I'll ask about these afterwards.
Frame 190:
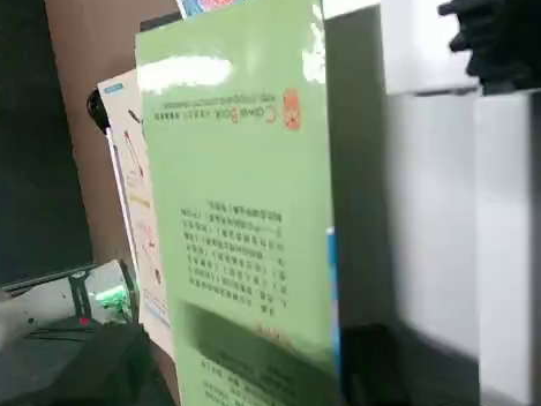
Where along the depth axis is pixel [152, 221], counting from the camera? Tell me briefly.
Depth: 364 millimeters.

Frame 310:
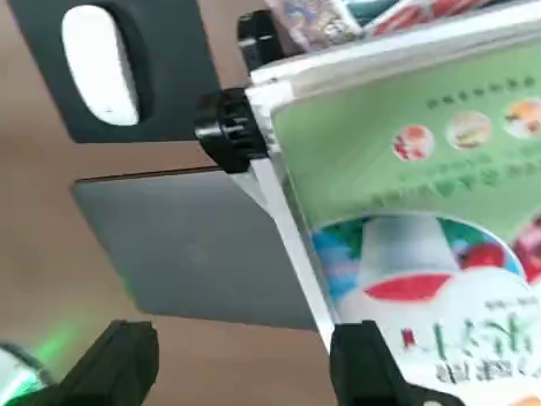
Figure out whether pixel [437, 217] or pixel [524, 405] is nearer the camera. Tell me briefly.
Pixel [437, 217], it seems.

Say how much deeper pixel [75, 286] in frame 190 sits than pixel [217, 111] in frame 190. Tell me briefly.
Close to 1078 millimeters.

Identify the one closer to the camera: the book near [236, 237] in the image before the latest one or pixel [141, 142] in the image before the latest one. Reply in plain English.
The book near [236, 237] in the image before the latest one.

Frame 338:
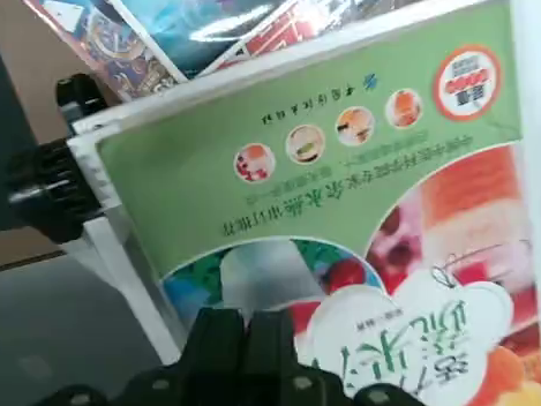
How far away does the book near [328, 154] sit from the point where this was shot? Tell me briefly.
Approximately 191 millimeters.

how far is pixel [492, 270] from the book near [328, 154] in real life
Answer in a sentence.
It's about 106 millimeters.

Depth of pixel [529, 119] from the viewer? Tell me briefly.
205 millimeters or so.

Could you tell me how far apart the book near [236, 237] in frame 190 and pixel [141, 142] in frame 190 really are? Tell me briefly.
Roughly 217 millimeters.

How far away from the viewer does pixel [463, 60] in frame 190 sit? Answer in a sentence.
I'd estimate 92 millimeters.

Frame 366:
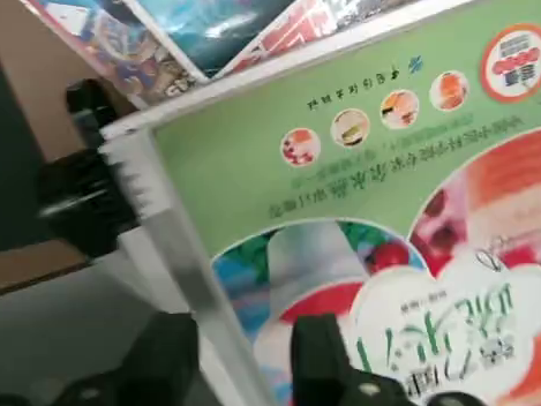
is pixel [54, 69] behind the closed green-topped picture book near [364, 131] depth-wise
Yes.

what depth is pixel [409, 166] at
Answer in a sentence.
The camera is 190 millimeters from pixel [409, 166].

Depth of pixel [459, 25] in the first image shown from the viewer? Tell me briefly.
About 85 millimeters from the camera.

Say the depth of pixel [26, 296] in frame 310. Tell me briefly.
760 millimeters from the camera.

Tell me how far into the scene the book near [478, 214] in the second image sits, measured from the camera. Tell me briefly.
195 millimeters or so.

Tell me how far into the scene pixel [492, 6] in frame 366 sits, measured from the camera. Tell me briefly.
Approximately 171 millimeters.

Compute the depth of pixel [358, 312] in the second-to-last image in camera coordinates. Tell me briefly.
Around 217 millimeters.

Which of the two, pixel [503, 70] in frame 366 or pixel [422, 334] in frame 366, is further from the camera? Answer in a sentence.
Pixel [422, 334] in frame 366 is the more distant one.

